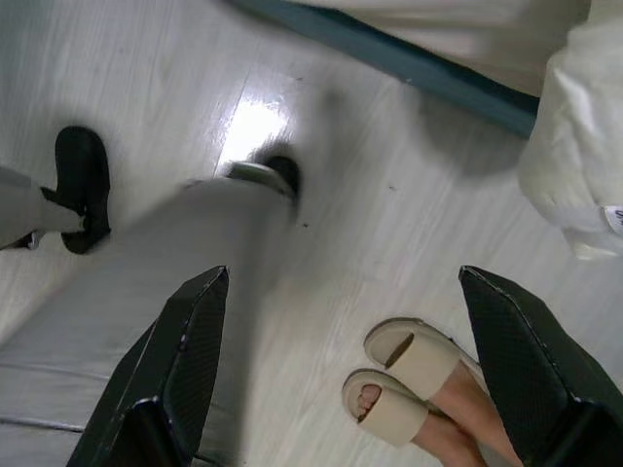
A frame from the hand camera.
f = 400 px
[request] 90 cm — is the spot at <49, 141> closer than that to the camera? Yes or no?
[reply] yes
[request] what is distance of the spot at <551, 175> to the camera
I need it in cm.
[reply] 19.6 cm
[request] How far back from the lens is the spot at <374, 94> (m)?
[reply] 0.573 m
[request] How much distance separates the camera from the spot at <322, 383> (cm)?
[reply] 70.0 cm
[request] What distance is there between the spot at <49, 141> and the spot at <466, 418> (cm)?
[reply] 78.4 cm
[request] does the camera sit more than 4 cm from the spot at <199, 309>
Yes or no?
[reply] yes
